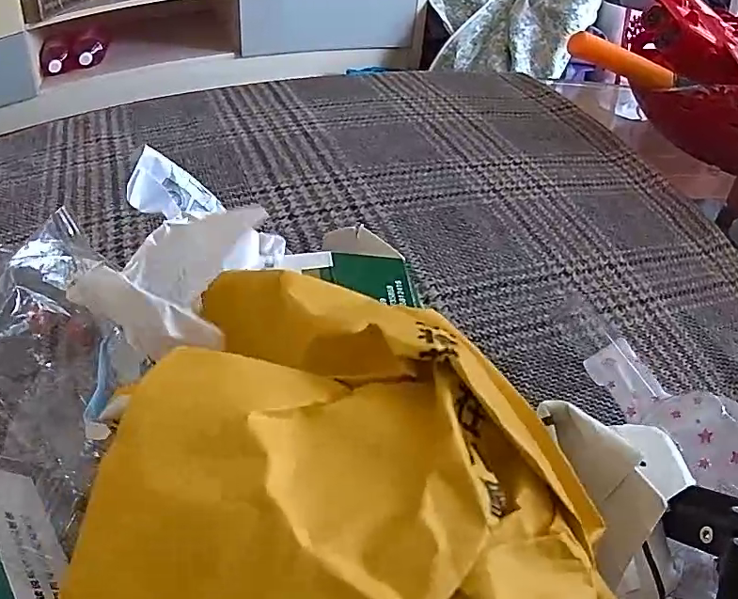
Is pixel <180, 487> nearer the camera than pixel <661, 243>, or is it the reverse?
Answer: pixel <180, 487>
Is pixel <394, 28> nearer the camera than pixel <563, 129>, or is it the reverse?
Answer: pixel <563, 129>
Is pixel <696, 71> nearer the camera than pixel <510, 293>, or is it the reverse?
Answer: pixel <510, 293>
Checking: how far is pixel <218, 30> from my camera right now? Round it.
Answer: ~56 inches
What's the as-the-crow-flies distance from pixel <510, 293> to pixel <218, 30>? Round it.
Answer: ~57 inches
Tell me the distance between pixel <696, 71> and pixel <661, 243>. Round it.
Answer: ~8 inches
